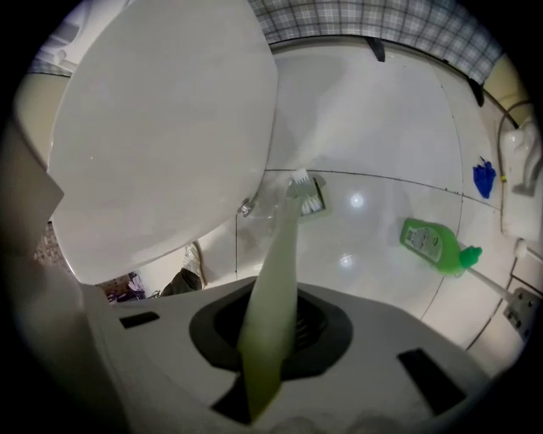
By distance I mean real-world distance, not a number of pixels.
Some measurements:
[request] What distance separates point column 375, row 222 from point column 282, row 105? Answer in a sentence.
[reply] The segment joining point column 375, row 222 and point column 282, row 105 has a length of 18.0 inches.
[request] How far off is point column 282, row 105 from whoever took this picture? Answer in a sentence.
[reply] The z-distance from the camera to point column 282, row 105 is 13.5 inches.
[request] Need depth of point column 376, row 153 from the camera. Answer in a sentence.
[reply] From where the picture was taken, point column 376, row 153 is about 10.9 inches away.
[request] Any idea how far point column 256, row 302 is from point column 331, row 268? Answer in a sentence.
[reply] A straight line from point column 256, row 302 to point column 331, row 268 would be 13.2 inches long.
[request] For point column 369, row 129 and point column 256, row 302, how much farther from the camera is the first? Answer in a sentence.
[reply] From the viewpoint, point column 369, row 129 is farther than point column 256, row 302 by approximately 7.5 inches.
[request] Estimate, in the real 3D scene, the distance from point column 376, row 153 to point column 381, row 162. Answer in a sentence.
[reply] The distance from point column 376, row 153 to point column 381, row 162 is 1.2 inches.
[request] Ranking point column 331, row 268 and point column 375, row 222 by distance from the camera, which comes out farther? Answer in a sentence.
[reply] Checking point column 331, row 268 against point column 375, row 222, the farther from the camera turns out to be point column 331, row 268.
